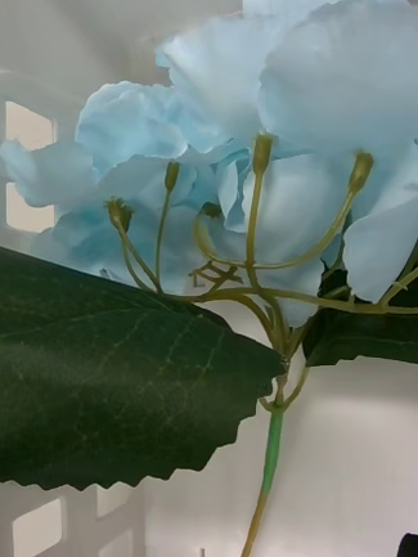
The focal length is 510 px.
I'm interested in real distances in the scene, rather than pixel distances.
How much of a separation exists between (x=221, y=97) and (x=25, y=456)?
8.6cm

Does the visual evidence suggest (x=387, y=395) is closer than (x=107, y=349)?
No

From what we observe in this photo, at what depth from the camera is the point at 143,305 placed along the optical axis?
0.378ft

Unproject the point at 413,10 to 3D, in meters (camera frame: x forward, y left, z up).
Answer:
(0.085, -0.033, 0.043)

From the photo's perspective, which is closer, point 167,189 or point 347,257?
point 347,257

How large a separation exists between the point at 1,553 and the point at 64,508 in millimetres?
28

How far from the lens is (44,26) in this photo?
0.168 meters

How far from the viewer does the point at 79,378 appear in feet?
0.316

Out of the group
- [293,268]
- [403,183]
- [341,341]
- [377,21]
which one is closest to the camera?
[377,21]

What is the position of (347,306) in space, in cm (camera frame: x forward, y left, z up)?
(12.6, -3.4, -0.7)

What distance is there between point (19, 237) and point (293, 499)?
13.2cm

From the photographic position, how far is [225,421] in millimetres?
93

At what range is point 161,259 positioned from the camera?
0.486 feet

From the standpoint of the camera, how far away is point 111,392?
0.095 m

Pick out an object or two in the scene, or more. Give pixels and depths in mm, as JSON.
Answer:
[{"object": "blue flower", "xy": [290, 134], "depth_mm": 109}]

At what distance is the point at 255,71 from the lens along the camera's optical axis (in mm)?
108

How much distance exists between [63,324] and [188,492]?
0.120 m

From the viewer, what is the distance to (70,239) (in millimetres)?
150
